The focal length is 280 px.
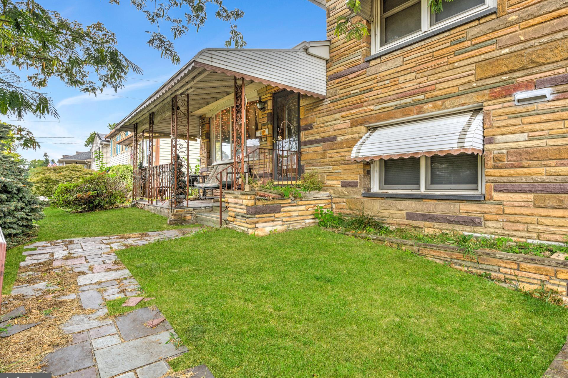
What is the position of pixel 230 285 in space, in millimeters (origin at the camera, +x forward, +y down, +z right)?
(3078, 1055, -580)

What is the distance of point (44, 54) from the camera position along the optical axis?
3.86 meters

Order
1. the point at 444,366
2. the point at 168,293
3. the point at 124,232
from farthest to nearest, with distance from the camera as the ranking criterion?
the point at 124,232 → the point at 168,293 → the point at 444,366

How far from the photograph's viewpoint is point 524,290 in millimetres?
2985

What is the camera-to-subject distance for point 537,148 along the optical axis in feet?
11.1

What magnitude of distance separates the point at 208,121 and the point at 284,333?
31.2 ft

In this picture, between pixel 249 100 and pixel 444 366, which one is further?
pixel 249 100

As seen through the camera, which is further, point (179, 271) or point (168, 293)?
point (179, 271)

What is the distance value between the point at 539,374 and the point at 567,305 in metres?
1.36

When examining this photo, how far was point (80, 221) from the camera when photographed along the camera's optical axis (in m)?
7.70

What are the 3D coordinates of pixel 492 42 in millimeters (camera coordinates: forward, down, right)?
(3788, -1965, 2798)

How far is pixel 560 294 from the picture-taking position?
2.76 m

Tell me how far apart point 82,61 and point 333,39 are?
454 centimetres

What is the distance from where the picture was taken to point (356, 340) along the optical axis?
214 cm

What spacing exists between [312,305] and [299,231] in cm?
256

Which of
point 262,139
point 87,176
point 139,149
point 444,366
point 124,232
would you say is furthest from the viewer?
point 139,149

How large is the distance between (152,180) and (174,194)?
2607mm

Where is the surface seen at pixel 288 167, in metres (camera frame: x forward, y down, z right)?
(6.99, -0.53, 0.12)

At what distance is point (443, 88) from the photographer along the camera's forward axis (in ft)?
14.0

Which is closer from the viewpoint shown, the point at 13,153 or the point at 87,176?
the point at 13,153

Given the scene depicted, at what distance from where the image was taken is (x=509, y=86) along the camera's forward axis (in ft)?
11.9

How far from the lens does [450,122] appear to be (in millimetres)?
4081

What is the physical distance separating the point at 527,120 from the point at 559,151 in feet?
1.65
